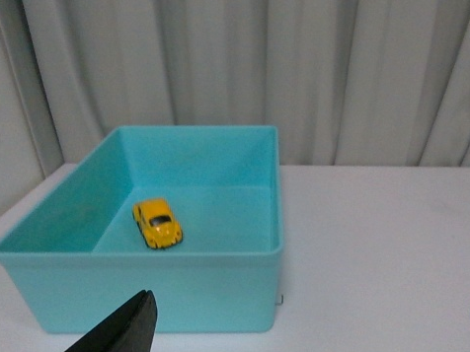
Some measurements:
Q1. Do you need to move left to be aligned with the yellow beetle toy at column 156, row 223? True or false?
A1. true

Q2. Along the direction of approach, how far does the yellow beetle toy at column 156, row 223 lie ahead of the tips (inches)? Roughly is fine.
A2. Approximately 13 inches.

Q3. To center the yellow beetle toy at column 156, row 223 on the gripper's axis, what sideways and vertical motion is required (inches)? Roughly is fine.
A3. Left: 6 inches / down: 7 inches.

